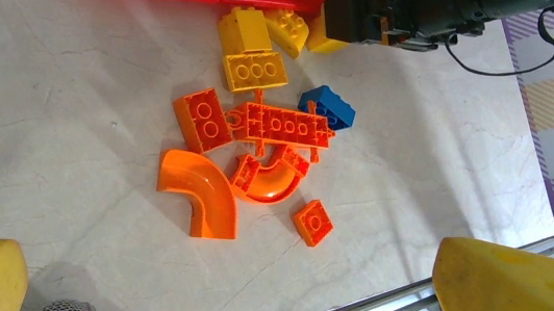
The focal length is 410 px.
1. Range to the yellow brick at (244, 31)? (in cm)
Approximately 36.0 centimeters.
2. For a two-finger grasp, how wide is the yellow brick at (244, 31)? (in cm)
Approximately 4.4 centimeters.
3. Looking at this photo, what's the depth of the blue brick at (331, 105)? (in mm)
Approximately 399 millimeters.
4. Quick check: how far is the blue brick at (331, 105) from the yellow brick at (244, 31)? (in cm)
Approximately 11.5 centimeters.
